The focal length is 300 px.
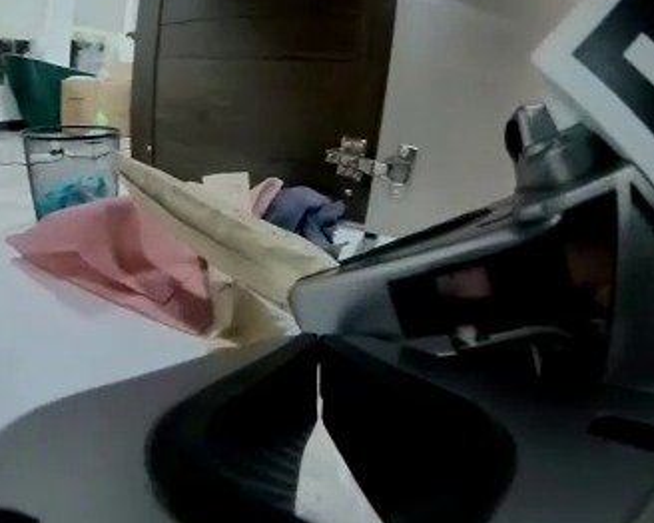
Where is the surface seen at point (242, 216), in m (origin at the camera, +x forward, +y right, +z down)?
(0.156, -0.045, -0.023)

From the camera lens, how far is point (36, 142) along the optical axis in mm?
416

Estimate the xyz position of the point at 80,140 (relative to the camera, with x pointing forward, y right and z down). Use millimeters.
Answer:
(479, -516, -227)

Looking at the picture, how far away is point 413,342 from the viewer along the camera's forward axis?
101 millimetres

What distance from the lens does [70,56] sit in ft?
7.066

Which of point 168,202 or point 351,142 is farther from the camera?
point 351,142

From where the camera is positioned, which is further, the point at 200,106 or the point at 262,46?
the point at 200,106

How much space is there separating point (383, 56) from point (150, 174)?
272 millimetres

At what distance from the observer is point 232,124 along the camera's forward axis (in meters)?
0.379

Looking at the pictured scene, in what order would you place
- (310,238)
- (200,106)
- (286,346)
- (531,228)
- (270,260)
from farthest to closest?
(200,106)
(310,238)
(270,260)
(286,346)
(531,228)

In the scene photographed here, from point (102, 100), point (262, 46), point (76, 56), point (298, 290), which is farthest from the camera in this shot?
point (76, 56)

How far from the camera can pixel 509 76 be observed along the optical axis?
24.4cm

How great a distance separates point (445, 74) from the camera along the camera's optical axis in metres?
0.259

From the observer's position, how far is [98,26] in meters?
2.229

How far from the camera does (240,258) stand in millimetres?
157

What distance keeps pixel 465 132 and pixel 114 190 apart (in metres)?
0.721

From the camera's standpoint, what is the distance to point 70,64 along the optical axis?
2.208 m

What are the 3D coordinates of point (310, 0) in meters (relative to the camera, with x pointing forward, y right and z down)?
(0.275, -0.017, -0.309)

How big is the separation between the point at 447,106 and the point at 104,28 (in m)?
4.200

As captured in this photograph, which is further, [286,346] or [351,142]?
[351,142]

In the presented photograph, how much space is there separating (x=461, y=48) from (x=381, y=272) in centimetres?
28.5

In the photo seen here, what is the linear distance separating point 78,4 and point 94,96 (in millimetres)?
1814

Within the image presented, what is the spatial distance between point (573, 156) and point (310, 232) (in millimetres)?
228
